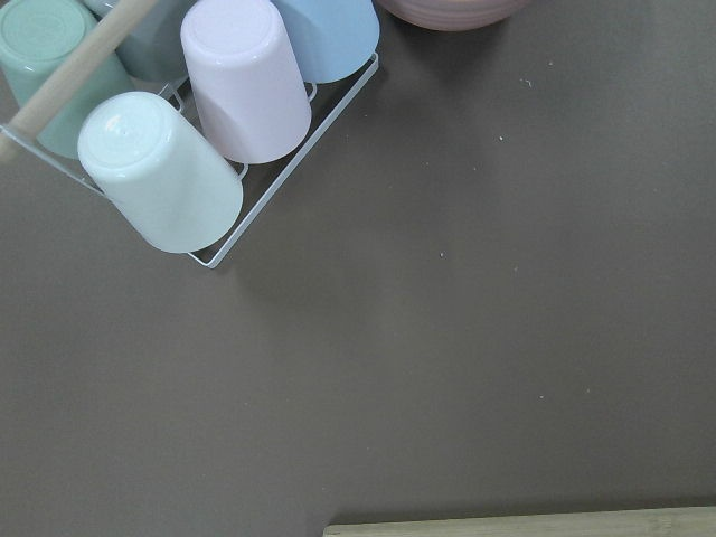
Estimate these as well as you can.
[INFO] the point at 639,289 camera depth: 16.2 inches.
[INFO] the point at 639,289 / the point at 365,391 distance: 9.1 inches.
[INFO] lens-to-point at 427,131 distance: 17.3 inches.
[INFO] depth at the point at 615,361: 15.9 inches.
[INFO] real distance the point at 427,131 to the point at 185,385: 11.3 inches.
